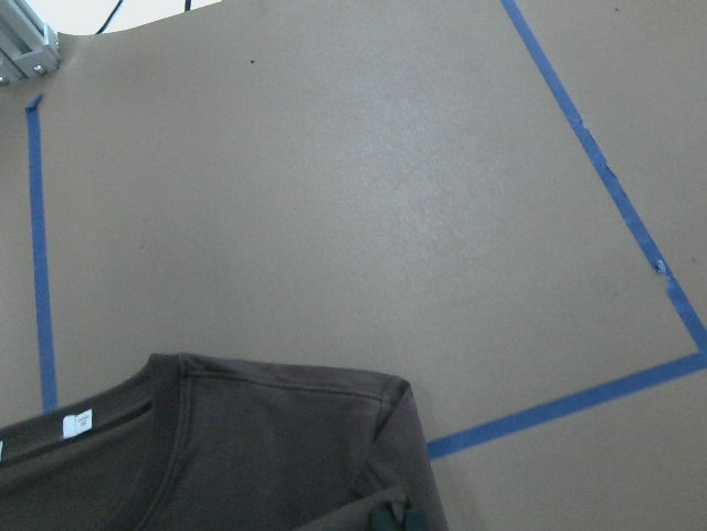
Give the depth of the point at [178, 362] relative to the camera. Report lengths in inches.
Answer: About 12.8 inches.
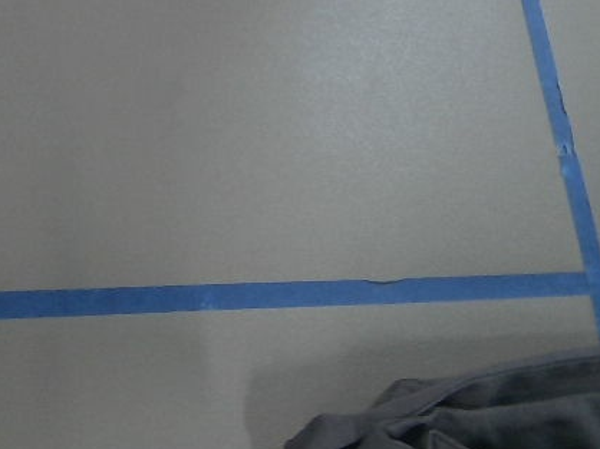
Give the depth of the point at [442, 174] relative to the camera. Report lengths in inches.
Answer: About 11.5 inches.
